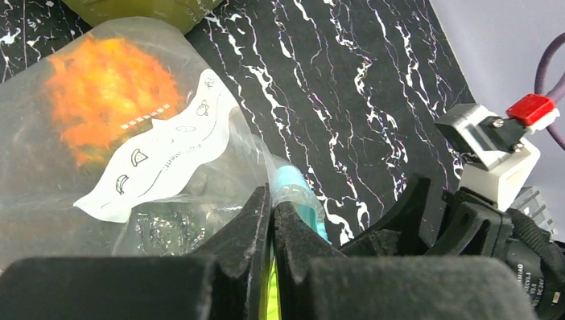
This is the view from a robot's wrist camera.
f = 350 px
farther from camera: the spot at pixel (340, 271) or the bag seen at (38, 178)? bag seen at (38, 178)
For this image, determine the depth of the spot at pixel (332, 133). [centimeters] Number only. 47.6
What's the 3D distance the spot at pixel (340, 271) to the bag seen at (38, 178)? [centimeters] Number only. 28.7
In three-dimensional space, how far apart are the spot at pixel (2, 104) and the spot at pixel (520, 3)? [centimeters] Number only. 70.7
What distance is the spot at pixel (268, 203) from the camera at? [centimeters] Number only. 13.0
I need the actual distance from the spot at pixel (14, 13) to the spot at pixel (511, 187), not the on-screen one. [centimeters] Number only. 45.3
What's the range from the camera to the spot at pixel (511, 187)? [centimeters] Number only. 21.4
